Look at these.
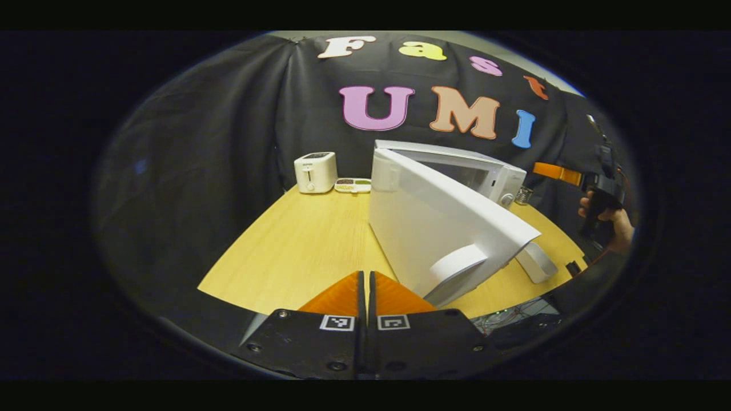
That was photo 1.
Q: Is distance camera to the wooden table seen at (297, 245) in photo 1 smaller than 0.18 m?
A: No.
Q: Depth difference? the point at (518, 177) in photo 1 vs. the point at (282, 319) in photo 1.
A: ~0.290 m.
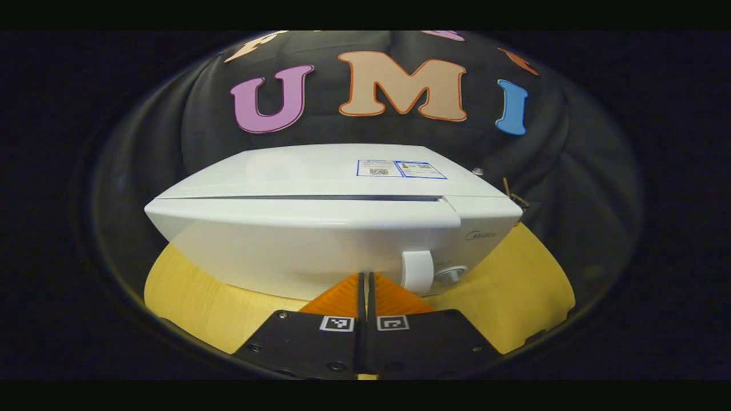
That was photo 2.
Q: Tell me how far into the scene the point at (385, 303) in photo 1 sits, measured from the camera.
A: ~0.093 m.
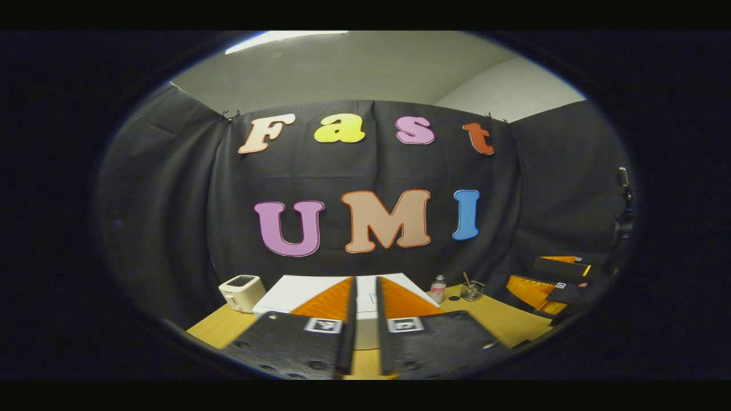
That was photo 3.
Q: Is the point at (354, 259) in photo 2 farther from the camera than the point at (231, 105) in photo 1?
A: No.
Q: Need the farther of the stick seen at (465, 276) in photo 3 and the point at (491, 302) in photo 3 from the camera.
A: The stick seen at (465, 276) in photo 3.
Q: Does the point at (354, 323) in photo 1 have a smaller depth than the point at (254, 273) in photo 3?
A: Yes.
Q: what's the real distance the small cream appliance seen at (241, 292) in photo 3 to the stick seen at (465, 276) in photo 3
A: ~0.902 m.
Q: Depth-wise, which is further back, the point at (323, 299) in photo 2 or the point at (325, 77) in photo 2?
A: The point at (325, 77) in photo 2.
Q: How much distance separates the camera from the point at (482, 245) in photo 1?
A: ~0.115 m.
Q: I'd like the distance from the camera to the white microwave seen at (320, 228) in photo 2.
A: ~0.103 m.
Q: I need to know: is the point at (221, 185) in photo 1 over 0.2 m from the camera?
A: Yes.
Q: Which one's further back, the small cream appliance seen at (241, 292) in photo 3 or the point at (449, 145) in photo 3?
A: The point at (449, 145) in photo 3.
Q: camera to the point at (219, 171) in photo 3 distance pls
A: ~0.630 m.
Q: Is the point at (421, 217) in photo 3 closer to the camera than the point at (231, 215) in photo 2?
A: No.
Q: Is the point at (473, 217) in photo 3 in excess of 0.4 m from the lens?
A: Yes.
